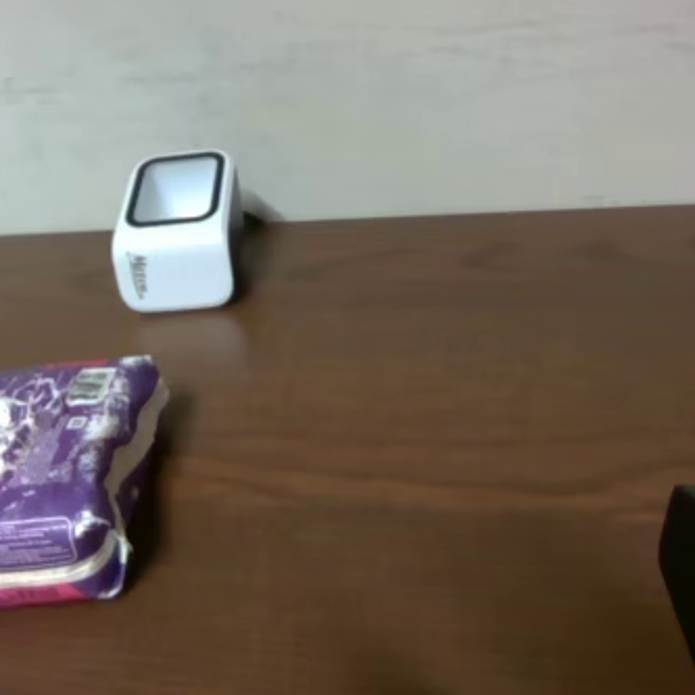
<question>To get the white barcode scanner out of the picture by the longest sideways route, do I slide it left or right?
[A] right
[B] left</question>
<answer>A</answer>
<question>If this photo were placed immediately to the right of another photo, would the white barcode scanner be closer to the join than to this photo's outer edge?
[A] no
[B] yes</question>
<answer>B</answer>
